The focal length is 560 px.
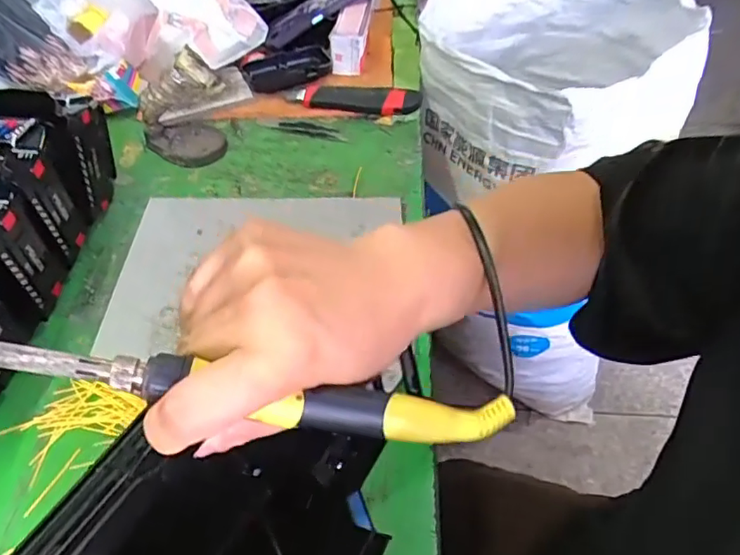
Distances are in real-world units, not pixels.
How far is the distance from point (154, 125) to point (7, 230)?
10.79 inches

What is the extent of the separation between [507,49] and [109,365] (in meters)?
0.873

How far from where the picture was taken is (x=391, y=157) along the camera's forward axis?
24.45 inches

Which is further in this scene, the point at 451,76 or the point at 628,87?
the point at 451,76

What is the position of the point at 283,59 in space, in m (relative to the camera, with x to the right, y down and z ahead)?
(-0.116, -0.291, 0.736)

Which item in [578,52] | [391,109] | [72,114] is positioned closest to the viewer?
[72,114]

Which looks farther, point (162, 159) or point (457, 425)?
point (162, 159)

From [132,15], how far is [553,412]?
3.449 ft

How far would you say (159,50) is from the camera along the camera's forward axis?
682mm

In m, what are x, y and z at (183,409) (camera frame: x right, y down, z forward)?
(-0.061, 0.044, 0.180)

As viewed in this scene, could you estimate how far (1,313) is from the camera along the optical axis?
15.77 inches

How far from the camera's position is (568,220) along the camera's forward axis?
325 mm

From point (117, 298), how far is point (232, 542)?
0.267 meters

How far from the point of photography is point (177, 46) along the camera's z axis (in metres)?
0.674

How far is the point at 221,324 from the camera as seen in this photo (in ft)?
0.667

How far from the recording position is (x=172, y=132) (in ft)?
2.123

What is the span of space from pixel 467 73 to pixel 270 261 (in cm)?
51.4

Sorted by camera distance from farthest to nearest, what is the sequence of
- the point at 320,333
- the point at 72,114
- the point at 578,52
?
1. the point at 578,52
2. the point at 72,114
3. the point at 320,333

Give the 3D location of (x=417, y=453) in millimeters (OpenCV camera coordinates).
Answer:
(33, 124, 398)

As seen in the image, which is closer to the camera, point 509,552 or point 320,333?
point 320,333

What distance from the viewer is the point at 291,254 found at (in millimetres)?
217

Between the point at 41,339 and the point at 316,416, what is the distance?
1.199ft

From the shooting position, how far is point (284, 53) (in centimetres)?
74.3
